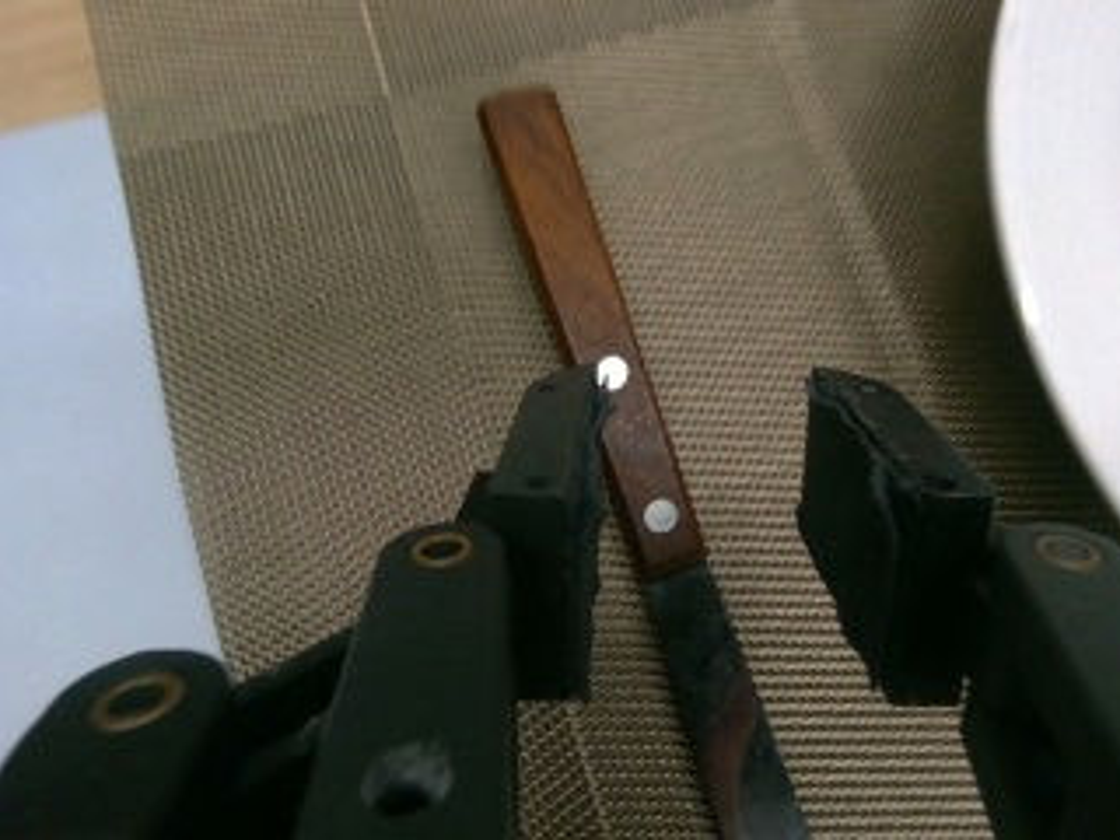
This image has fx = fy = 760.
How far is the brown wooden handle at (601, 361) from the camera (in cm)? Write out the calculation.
Real span ≈ 9.8 cm
Edges: (512, 91), (672, 573)
Span in the image = √((672 − 512)² + (573 − 91)²) = 508 px
Depth = focal length × real span ÷ span in the image = 760 × 9.8 ÷ 508 = 14.7 cm
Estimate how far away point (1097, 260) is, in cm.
12.0
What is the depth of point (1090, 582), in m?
0.067
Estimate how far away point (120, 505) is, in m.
0.141
